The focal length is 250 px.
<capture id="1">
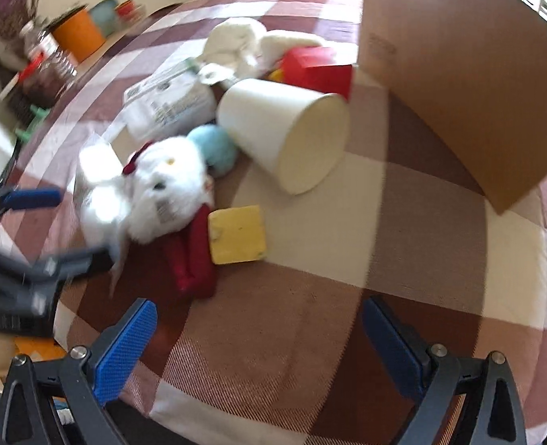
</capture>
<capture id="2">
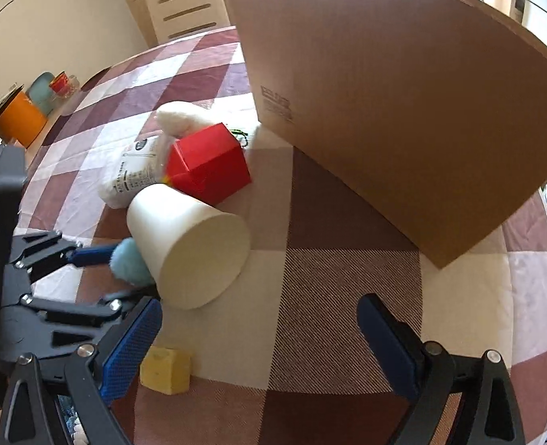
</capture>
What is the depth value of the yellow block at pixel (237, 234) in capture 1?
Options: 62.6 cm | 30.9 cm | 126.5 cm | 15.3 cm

15.3 cm

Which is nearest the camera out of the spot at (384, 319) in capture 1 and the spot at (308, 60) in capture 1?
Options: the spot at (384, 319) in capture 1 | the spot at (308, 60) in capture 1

the spot at (384, 319) in capture 1

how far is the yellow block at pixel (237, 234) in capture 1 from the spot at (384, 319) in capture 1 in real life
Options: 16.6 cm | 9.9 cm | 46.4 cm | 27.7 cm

9.9 cm

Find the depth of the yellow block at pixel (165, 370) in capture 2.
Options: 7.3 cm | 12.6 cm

12.6 cm

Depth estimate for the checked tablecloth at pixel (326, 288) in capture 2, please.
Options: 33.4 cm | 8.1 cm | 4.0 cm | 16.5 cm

16.5 cm

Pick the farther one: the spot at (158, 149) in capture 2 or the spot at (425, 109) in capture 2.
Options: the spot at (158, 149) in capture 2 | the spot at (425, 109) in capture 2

the spot at (158, 149) in capture 2

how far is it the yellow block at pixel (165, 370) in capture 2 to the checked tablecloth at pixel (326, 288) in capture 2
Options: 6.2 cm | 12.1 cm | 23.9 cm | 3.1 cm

12.1 cm

